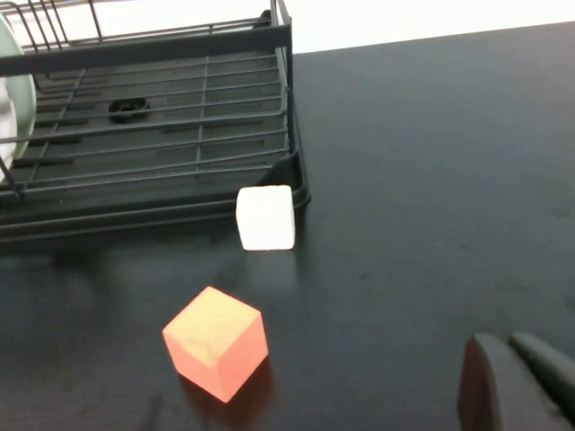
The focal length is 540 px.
* **the spot at 392,132 camera range:** 48.1 cm
* **the spot at 339,113 camera range:** 51.1 cm
* **the spot at 463,347 camera range:** 30.9 cm
* **the spot at 552,194 camera range:** 40.5 cm
* **the spot at 250,227 camera range:** 36.8 cm
